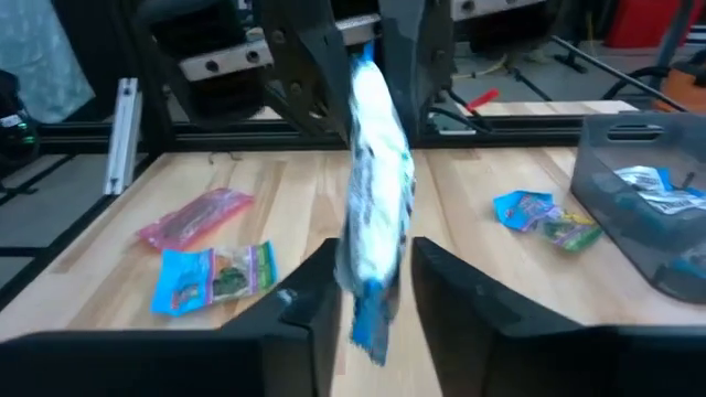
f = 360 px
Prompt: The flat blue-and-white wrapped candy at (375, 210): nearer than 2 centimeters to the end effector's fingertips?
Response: no

